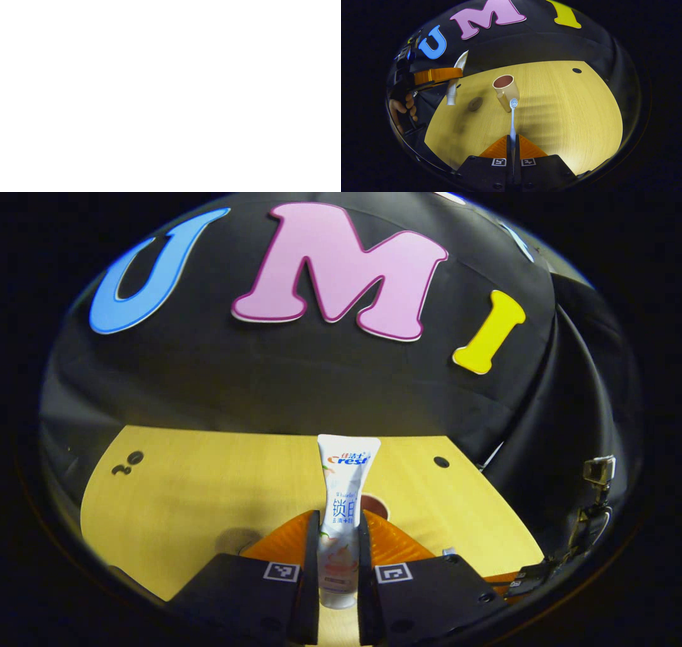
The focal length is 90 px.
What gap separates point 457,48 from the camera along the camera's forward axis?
38.2 cm

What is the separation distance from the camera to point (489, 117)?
328 millimetres

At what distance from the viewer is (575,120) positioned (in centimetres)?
21.5

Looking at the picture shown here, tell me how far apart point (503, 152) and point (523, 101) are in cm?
26.8

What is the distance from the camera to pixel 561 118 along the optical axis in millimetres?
240

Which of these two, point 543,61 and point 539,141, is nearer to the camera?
point 539,141

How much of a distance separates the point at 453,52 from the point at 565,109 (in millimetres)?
732

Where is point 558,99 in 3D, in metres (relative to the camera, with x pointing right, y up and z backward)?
(0.178, -0.005, -0.290)

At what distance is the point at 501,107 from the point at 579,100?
1.045 ft

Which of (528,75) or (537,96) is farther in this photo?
(528,75)

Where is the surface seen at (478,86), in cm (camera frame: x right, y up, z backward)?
(-21.9, 9.2, -52.3)

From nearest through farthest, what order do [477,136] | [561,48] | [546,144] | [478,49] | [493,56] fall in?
1. [546,144]
2. [477,136]
3. [561,48]
4. [478,49]
5. [493,56]

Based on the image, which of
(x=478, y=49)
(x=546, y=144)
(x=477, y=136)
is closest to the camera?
(x=546, y=144)

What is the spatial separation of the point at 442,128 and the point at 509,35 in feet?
2.320

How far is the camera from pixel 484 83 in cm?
51.6

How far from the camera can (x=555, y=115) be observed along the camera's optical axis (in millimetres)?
253

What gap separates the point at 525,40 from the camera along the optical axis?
1.192 ft

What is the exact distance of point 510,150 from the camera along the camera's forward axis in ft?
0.284

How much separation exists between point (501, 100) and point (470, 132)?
21.1 centimetres

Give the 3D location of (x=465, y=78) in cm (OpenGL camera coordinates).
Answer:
(-43.3, 21.1, -69.6)

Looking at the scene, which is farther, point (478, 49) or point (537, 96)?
point (478, 49)

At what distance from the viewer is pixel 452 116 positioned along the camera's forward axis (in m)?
0.400

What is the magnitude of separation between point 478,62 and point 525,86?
408 mm
